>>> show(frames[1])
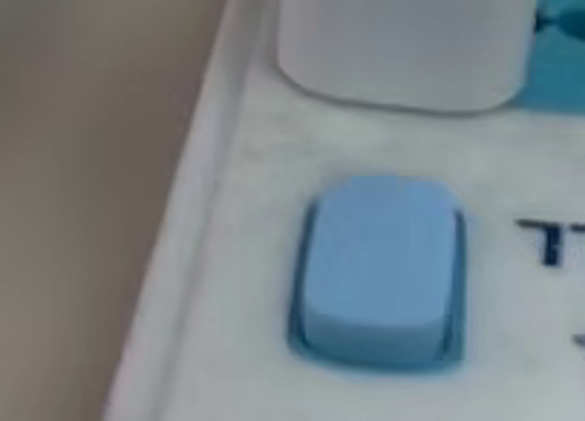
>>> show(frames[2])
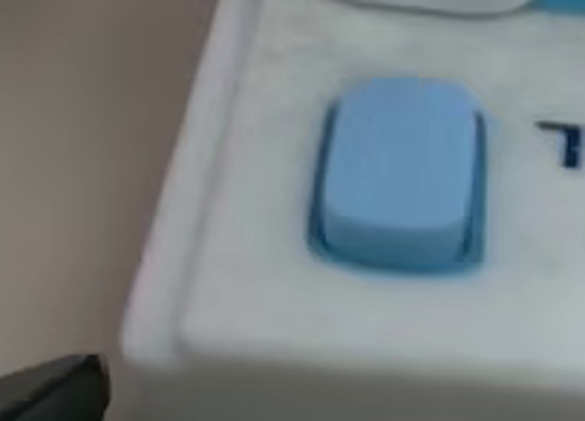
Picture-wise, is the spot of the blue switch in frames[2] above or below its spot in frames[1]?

Above

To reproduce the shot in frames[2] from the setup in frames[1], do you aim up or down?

Down

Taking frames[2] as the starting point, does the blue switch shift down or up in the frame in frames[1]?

Down

